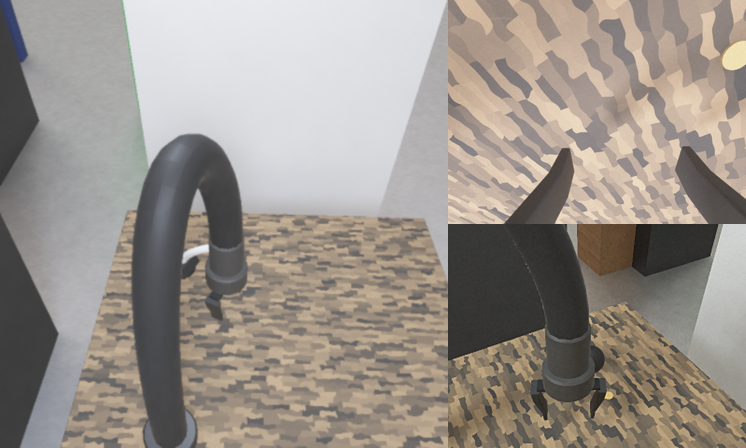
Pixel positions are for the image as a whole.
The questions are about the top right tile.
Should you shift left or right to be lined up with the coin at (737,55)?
right
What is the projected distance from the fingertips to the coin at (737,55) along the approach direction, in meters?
0.029
